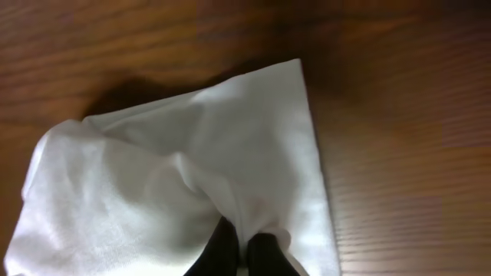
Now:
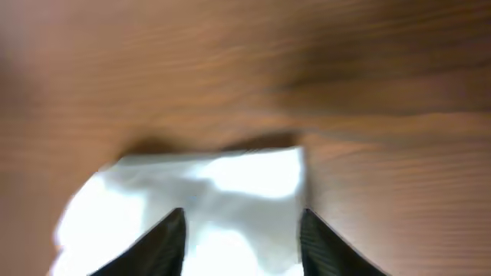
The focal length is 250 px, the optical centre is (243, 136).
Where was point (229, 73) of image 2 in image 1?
out of view
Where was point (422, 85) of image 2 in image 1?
out of view
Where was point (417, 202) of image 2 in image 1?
[465, 81]
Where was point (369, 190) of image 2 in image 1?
[404, 79]
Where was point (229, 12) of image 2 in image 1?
out of view
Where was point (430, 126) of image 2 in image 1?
out of view
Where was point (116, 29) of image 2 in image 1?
out of view
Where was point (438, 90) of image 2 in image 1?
out of view
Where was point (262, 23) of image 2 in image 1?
out of view
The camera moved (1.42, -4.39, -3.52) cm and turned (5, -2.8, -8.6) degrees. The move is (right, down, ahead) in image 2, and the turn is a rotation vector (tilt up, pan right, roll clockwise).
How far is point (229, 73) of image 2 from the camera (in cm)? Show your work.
Same point in image 1: out of view, so can't triangulate
Depth by eye: about 20.3 cm
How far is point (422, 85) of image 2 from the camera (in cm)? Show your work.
Same point in image 1: out of view, so can't triangulate
Depth by eye: about 16.6 cm
